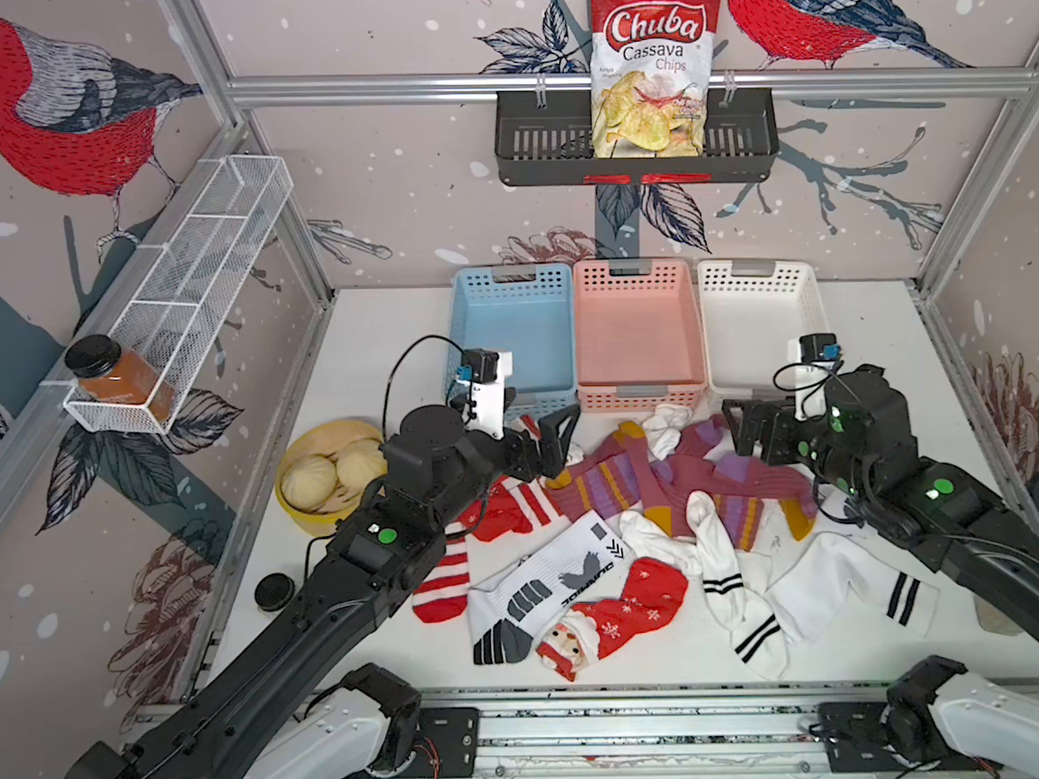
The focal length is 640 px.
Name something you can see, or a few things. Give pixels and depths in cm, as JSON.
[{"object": "white sock two black stripes", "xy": [757, 633], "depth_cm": 81.5}, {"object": "plain white sock", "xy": [805, 602], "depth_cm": 84.6}, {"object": "orange spice jar", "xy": [107, 370], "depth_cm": 60.5}, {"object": "white black sport sock", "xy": [509, 616], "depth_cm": 81.2}, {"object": "Chuba cassava chips bag", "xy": [654, 31], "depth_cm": 86.5}, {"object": "small white ankle sock", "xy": [646, 539], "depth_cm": 88.5}]
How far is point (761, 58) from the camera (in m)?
0.961
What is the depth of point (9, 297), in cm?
62.1
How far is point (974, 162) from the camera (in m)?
1.065
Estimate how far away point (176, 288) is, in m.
0.802
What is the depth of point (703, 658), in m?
0.803
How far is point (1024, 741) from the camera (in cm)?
54.2
